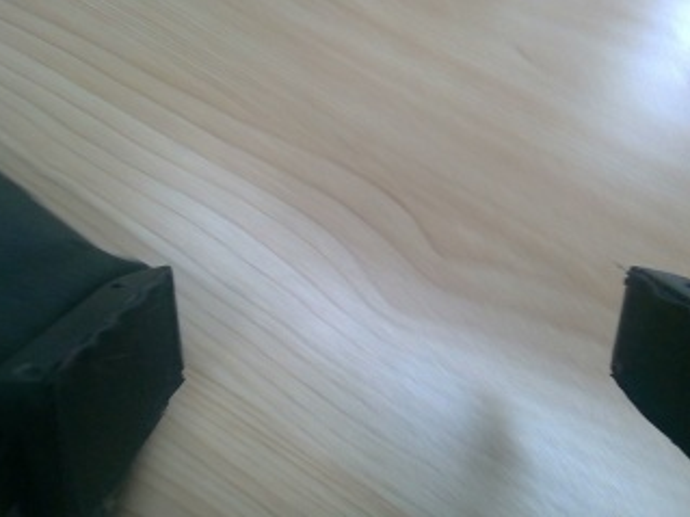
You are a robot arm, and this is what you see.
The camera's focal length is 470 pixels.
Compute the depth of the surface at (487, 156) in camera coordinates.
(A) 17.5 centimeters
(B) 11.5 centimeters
(A)

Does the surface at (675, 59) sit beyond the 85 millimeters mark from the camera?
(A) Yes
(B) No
(A)

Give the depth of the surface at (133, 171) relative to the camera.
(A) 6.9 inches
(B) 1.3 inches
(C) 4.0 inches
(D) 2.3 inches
(A)

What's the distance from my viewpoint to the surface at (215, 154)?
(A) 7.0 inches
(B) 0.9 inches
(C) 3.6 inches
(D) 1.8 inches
(A)

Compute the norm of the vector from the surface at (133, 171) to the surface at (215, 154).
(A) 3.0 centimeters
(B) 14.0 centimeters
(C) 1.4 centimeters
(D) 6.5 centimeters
(A)

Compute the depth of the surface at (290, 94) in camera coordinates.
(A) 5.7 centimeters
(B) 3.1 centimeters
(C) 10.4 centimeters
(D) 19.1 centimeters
(D)

